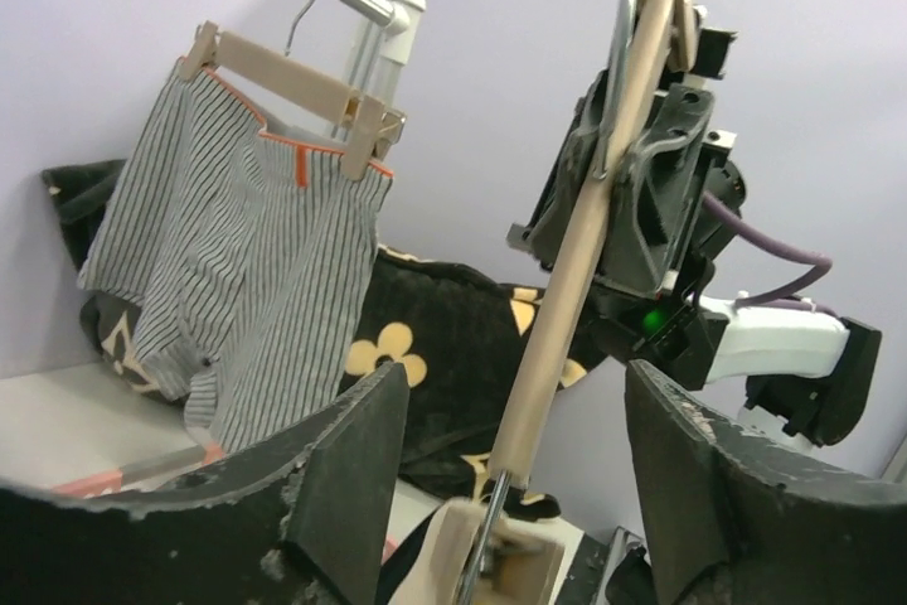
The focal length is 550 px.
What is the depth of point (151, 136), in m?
0.43
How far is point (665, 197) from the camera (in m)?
0.24
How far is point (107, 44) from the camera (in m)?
0.62
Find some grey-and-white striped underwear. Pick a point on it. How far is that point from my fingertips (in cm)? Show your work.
Where the fingertips would meet: pixel (515, 372), depth ≈ 14.9 cm
Grey-and-white striped underwear: pixel (233, 246), depth ≈ 43.2 cm
Forward = object depth - fingertip depth = 43.2 - 14.9 = 28.3 cm
Right of the fingertips ≈ -22.9 cm
Down from the fingertips ≈ -6.5 cm
Straight-line distance = sqrt(forward^2 + right^2 + down^2) = sqrt(28.3^2 + (-22.9)^2 + (-6.5)^2) = 37.0 cm
